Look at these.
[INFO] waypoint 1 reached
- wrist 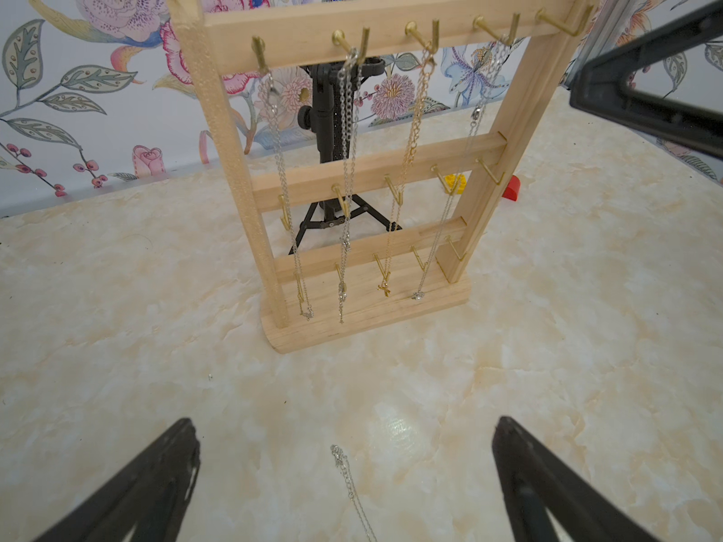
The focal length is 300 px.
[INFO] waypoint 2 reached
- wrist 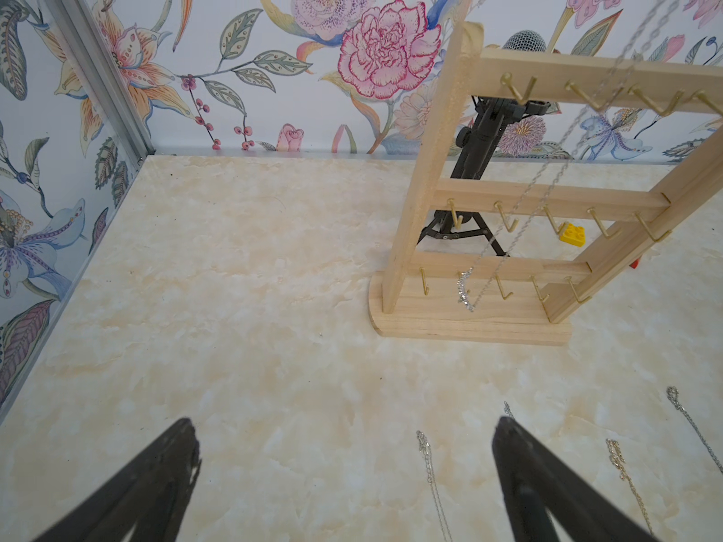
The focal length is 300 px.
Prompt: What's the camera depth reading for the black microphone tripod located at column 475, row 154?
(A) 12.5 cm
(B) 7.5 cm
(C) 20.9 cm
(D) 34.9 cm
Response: D

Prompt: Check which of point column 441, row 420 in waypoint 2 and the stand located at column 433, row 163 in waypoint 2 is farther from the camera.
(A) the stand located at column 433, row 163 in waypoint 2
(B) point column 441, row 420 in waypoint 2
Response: B

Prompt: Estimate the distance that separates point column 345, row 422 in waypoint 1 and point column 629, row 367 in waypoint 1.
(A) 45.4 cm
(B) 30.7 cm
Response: B

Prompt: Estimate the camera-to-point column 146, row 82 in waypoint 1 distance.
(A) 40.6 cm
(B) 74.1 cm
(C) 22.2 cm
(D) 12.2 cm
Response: A

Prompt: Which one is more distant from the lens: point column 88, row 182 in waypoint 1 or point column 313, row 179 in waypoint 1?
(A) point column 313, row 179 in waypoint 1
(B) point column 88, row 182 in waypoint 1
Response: B

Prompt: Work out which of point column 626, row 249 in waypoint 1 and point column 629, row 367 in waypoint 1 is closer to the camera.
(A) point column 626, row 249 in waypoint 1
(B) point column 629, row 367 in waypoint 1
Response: B

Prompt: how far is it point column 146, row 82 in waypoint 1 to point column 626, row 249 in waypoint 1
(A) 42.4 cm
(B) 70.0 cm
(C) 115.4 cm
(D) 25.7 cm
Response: B

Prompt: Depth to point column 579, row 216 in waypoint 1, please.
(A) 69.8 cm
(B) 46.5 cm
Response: B

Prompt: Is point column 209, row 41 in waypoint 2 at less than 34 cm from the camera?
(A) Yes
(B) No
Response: B

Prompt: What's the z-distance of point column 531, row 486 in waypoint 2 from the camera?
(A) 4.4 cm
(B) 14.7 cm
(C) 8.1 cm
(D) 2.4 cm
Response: C

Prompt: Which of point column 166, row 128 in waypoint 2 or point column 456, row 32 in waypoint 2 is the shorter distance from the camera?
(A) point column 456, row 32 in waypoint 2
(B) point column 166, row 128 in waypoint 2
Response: A

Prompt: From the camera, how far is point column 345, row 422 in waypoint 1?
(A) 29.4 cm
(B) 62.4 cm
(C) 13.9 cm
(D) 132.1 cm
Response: A

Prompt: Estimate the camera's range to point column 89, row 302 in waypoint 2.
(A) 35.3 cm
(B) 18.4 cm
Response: A

